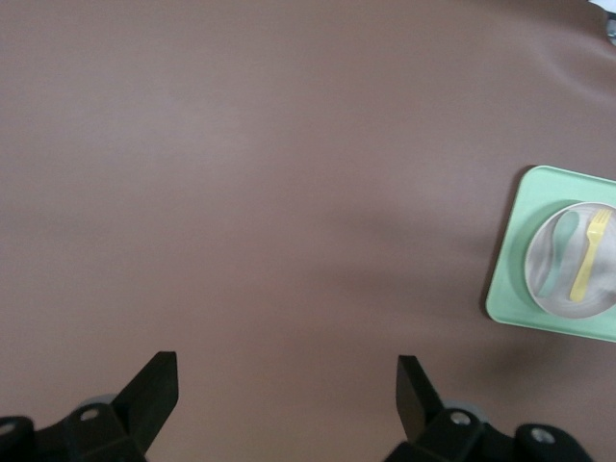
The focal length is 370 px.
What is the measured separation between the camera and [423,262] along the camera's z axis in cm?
60.4

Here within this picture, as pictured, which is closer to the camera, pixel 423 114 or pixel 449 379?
pixel 423 114

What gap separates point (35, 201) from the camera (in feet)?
1.777

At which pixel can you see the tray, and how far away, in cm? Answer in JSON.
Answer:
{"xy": [511, 279], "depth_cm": 61.4}

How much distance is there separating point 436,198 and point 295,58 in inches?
11.88

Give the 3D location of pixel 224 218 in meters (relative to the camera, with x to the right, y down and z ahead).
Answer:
(-0.131, -0.026, 0.568)

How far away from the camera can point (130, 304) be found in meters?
0.576

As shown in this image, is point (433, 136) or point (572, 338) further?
point (572, 338)

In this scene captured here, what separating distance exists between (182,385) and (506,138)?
0.653 meters

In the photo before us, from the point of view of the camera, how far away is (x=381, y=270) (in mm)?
600

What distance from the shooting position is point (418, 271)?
606 millimetres

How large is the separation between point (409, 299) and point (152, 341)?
16.46 inches

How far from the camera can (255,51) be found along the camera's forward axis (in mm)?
535

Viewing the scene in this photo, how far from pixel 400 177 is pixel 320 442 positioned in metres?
0.467

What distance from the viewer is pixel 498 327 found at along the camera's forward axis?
633 millimetres

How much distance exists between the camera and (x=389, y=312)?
0.613 metres

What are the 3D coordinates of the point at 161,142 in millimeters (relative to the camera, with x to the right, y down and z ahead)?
(-219, -135, 544)

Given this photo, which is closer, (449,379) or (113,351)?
(113,351)
